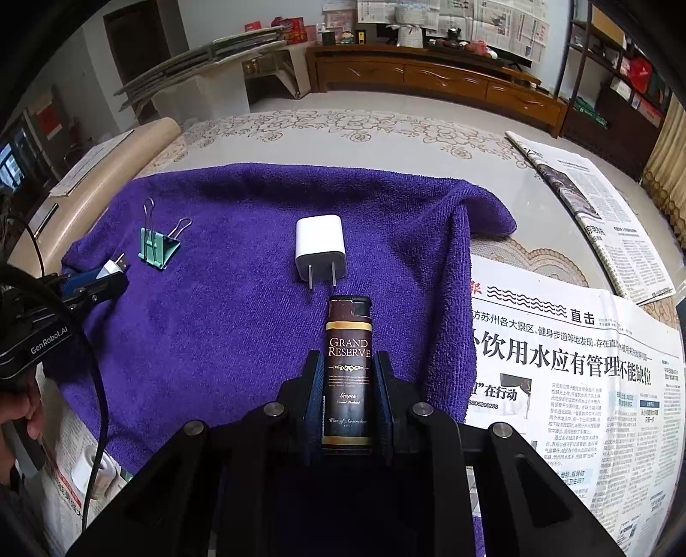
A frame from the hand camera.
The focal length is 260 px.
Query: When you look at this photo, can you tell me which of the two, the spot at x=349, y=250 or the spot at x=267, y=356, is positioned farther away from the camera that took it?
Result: spot at x=349, y=250
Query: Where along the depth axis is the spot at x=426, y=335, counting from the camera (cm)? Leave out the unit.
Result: 12.8
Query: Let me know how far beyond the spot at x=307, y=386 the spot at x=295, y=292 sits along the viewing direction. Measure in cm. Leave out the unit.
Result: 6.4
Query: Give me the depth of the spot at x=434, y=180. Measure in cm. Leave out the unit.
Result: 14.8
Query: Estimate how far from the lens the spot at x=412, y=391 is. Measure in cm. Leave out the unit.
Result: 8.7
